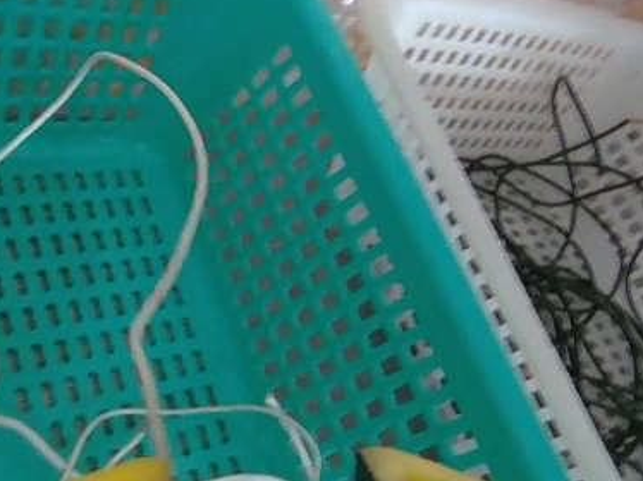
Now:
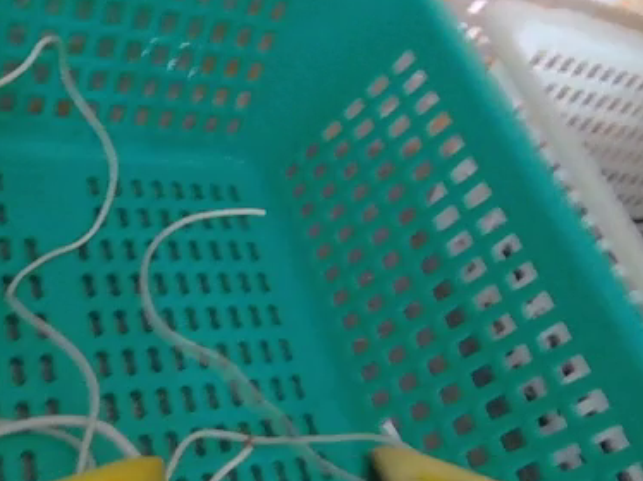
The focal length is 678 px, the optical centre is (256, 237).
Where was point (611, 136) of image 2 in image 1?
[504, 91]
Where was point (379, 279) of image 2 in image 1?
[267, 261]
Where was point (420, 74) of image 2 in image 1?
[296, 69]
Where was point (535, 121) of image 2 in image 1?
[404, 113]
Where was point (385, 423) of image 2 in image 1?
[275, 391]
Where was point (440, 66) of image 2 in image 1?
[313, 65]
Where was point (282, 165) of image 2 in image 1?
[181, 149]
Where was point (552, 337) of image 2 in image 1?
[403, 323]
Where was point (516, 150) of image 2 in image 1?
[376, 149]
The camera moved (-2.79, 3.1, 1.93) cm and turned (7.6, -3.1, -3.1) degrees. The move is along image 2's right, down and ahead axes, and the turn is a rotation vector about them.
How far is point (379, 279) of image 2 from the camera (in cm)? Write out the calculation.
Match in image 1: (267, 261)
Lens distortion: small
Without the rotation = (267, 261) rotated by (-7.6, 3.1, 3.1) degrees = (300, 354)
Disparity in x = 300 - 379 = -79 px
Pixels from centre = 300 - 256 = 44 px
Depth = (focal length × move right - pixels from centre × move ahead) / disparity = (678 × (-2.79) - 44 × 1.93) / (-79) = (-1891.62 - 84.92) / (-79) = -1976.54 / (-79) = 25.0 cm
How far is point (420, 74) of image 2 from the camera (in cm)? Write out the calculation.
Match in image 1: (296, 69)
Lens distortion: small
Without the rotation = (296, 69) rotated by (-7.6, 3.1, 3.1) degrees = (338, 165)
Disparity in y = 165 - 74 = 91 px
Pixels from centre = 165 - 237 = -72 px
Depth = (focal length × move down - pixels from centre × move ahead) / disparity = (678 × 3.1 - (-72) × 1.93) / 91 = (2101.8 - (-138.96)) / 91 = 2240.76 / 91 = 24.6 cm
